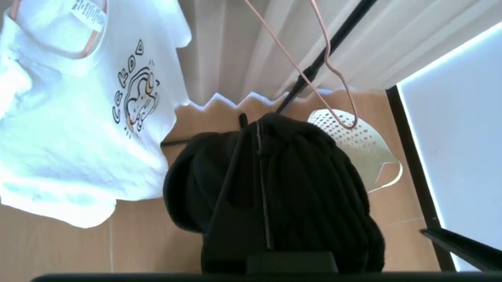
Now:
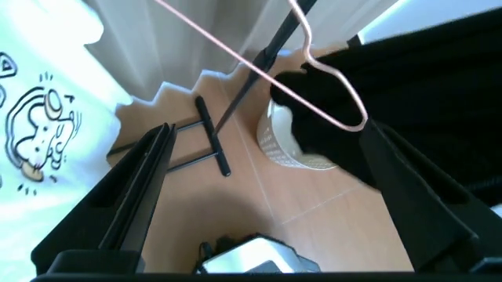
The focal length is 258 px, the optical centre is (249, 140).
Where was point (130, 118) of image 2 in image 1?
[183, 117]
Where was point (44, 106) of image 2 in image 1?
[146, 81]
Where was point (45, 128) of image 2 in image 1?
[141, 97]
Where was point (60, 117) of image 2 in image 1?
[150, 93]
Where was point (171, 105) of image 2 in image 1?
[218, 115]
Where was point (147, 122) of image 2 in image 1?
[196, 125]
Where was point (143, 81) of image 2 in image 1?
[203, 89]
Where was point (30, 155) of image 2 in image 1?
[131, 112]
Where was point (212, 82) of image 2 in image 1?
[257, 104]
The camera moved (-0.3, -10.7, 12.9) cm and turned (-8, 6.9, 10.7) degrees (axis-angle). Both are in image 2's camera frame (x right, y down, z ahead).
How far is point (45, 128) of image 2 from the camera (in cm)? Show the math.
In image 1: (141, 97)
Lens distortion: small
Corrected for the turn = (141, 97) rotated by (8, -6.9, -10.7) degrees = (88, 81)
Disparity in y = 81 - 128 = -47 px
Pixels from centre = 81 - 140 = -59 px
Depth = (focal length * move down - pixels from centre * move ahead) / disparity = (258 * (-10.7) - (-59) * 12.9) / (-47) = (-2760.6 - (-761.1)) / (-47) = -1999.5 / (-47) = 42.5 cm
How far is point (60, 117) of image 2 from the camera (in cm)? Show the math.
In image 1: (150, 93)
Lens distortion: small
Corrected for the turn = (150, 93) rotated by (8, -6.9, -10.7) degrees = (97, 75)
Disparity in y = 75 - 117 = -42 px
Pixels from centre = 75 - 140 = -65 px
Depth = (focal length * move down - pixels from centre * move ahead) / disparity = (258 * (-10.7) - (-65) * 12.9) / (-42) = (-2760.6 - (-838.5)) / (-42) = -1922.1 / (-42) = 45.8 cm
